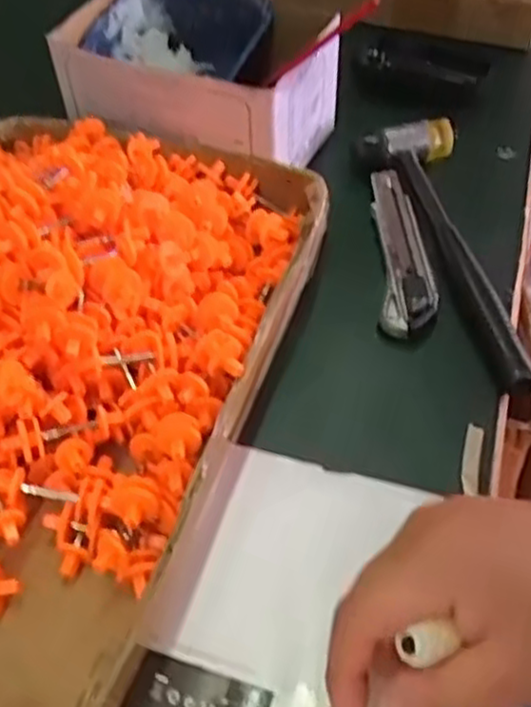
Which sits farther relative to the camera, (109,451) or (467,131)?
(467,131)

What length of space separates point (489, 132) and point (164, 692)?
20.59 inches

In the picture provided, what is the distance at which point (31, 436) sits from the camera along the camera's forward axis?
14.23 inches

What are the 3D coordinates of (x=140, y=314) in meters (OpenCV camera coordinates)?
(-0.070, -0.022, 0.402)

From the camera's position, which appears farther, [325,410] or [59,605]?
[325,410]

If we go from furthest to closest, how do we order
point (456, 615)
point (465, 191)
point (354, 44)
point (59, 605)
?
point (465, 191) > point (354, 44) > point (59, 605) > point (456, 615)

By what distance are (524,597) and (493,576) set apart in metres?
0.013

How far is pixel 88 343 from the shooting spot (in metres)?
0.366

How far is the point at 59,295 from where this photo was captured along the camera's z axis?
1.163 feet

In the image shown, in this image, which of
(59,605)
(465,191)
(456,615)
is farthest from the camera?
(465,191)

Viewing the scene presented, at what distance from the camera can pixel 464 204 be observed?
70.5 centimetres

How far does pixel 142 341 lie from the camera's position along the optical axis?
0.389m

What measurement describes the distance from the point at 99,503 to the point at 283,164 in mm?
271

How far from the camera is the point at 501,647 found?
0.280 metres

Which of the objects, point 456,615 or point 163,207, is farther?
point 163,207

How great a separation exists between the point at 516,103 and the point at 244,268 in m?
0.316

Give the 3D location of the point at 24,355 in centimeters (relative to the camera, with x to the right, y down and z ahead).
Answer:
(-12.3, 0.1, 36.7)

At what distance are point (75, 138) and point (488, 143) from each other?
363 millimetres

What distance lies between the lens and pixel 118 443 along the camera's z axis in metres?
0.389

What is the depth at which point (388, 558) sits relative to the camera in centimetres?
29.8

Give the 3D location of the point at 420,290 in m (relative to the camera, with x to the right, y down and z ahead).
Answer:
(0.096, -0.039, 0.454)

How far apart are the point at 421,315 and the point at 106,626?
251 millimetres

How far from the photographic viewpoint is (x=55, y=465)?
0.368 meters
